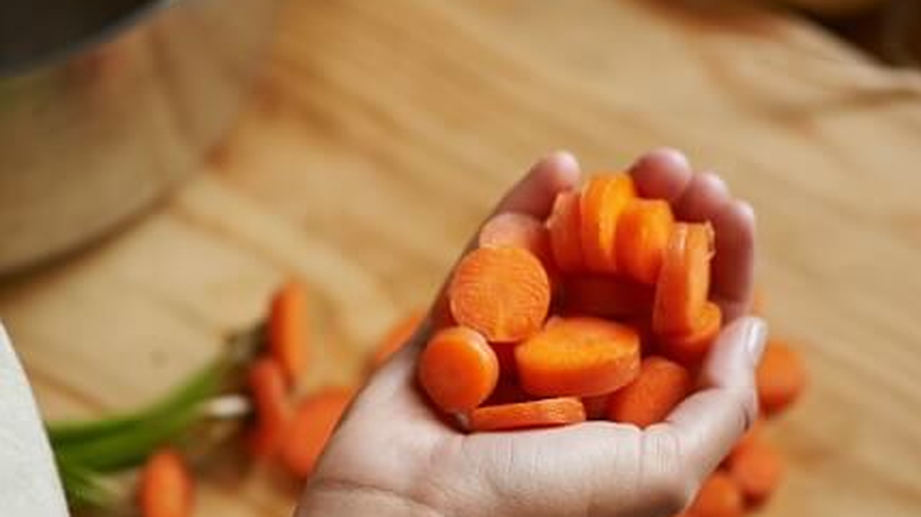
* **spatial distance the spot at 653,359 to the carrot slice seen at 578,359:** 1.1 in.
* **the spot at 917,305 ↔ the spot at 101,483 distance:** 10.1 in.
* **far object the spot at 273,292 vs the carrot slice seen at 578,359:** The spot at 273,292.
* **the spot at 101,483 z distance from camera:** 32.6 in.
